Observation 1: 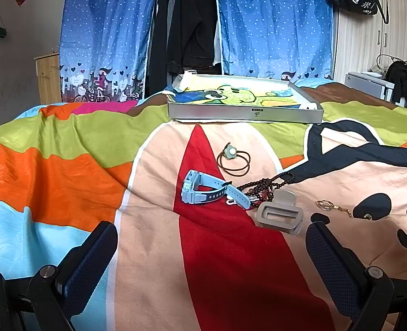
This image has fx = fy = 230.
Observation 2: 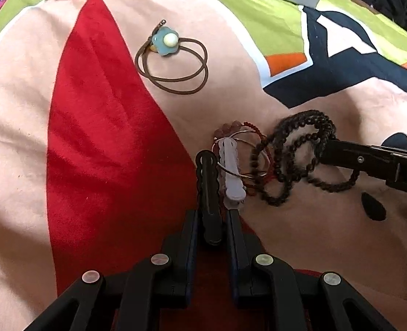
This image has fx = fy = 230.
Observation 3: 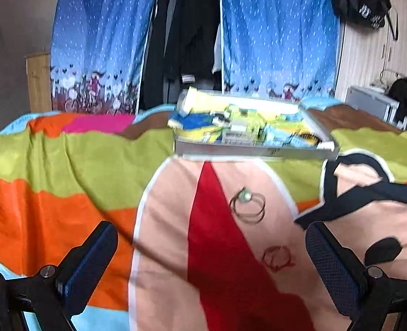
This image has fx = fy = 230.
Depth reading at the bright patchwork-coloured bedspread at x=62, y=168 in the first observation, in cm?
around 35.9 cm
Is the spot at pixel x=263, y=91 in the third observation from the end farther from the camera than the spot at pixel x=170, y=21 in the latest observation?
no
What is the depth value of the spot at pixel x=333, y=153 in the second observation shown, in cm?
around 14.4 cm
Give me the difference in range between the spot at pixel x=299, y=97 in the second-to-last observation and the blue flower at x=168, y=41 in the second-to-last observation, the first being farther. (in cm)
around 4.0 cm
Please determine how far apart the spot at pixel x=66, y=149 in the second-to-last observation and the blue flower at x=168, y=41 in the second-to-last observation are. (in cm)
around 11.1 cm
